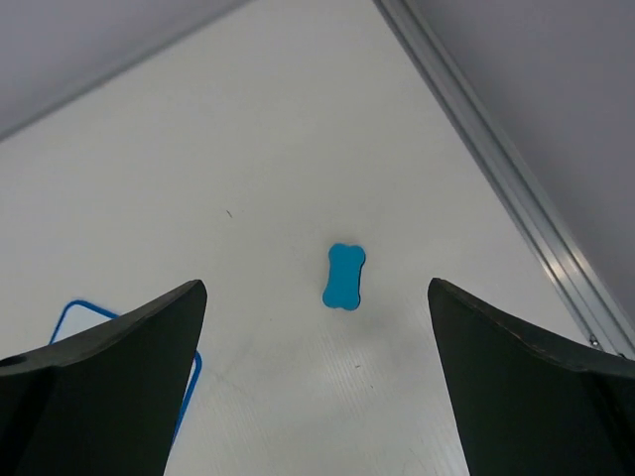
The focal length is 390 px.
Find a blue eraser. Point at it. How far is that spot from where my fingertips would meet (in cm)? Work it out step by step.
Where the fingertips would meet: at (315, 289), depth ≈ 14.9 cm
Blue eraser: at (347, 258), depth ≈ 42.8 cm
Forward = object depth − fingertip depth = 42.8 − 14.9 = 27.9 cm
Right of the fingertips ≈ 3.4 cm
Down from the fingertips ≈ -0.1 cm
Total distance = √(forward² + right² + down²) = √(27.9² + 3.4² + (-0.1)²) = 28.1 cm
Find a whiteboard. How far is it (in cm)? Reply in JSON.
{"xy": [285, 134], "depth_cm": 49.4}
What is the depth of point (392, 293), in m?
0.424
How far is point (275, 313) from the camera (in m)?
0.445
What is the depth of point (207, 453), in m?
0.427
